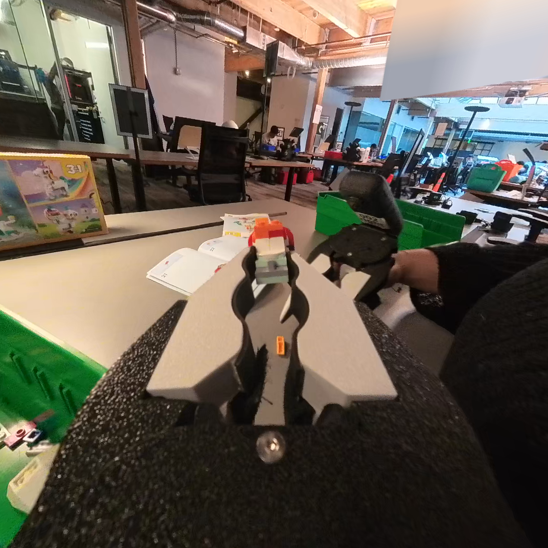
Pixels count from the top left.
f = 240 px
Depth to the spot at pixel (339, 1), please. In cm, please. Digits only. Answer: 458.8
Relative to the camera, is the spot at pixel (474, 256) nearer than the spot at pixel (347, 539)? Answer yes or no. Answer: no
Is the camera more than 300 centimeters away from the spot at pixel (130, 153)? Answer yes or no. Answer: no
